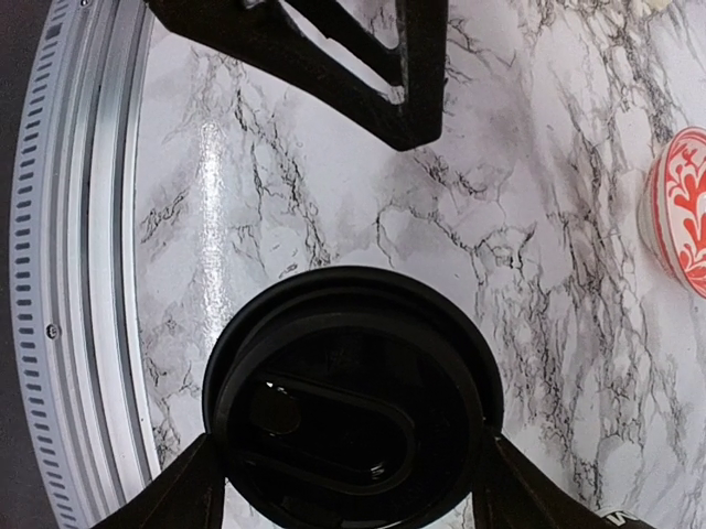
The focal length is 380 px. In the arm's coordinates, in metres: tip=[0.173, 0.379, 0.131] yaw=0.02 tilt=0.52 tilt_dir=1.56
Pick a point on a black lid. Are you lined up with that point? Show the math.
Black lid: at (351, 385)
Going straight down, the gripper lands at: (348, 455)
Offset right in the image ≈ 0.001 m
Offset up in the image ≈ 0.021 m
Image right, in the arm's axes = (cos(yaw), sin(yaw)) = (cos(0.02), sin(0.02)) = (1.000, 0.020)
Image up, in the arm's axes = (-sin(yaw), cos(yaw)) = (-0.020, 1.000)
Move = offset right × image right + offset up × image up = 0.001 × (1.000, 0.020) + 0.021 × (-0.020, 1.000) = (0.001, 0.021) m
Goal = tip + move = (0.173, 0.379) + (0.001, 0.021) = (0.174, 0.400) m
Distance to move = √(0.001² + 0.021²) = 0.021 m
Lined up (within 0.02 m)? 0.021 ≥ 0.02, so no
